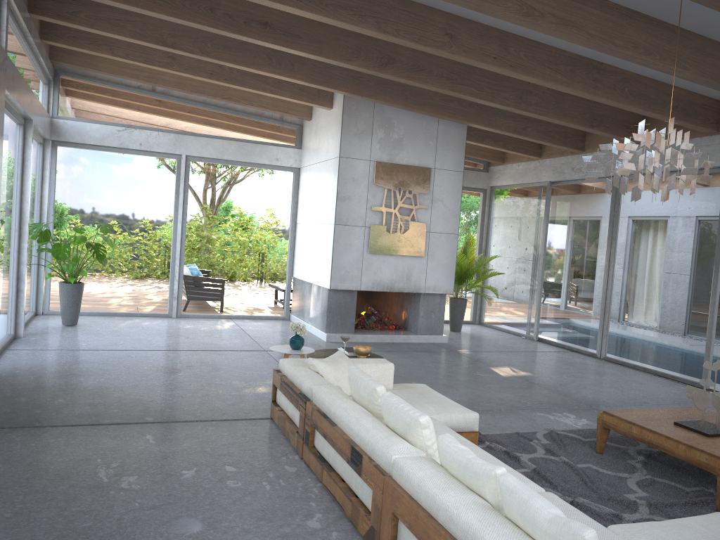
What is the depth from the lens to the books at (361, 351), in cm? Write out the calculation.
Edges: (337, 349), (371, 349)
True size across the line of sight ≈ 32.6 cm
Size in pixels = 371 - 337 = 34 px
Focal length ≈ 620 px
Distance from the camera = focal length · true size / size in pixels = 620 · 32.6 / 34 = 594.5 cm
